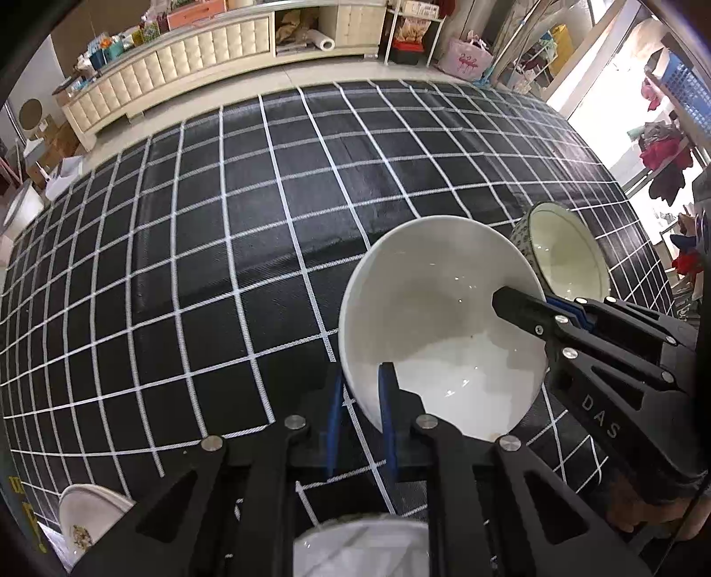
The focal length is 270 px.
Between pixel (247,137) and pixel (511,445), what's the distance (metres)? 0.313 metres
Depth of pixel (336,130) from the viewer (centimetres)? 24.6 centimetres
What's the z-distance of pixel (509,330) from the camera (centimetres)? 13.9 centimetres
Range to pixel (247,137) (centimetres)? 23.1 centimetres
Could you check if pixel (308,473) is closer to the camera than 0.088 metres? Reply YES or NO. YES
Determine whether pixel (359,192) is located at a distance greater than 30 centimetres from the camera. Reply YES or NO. NO
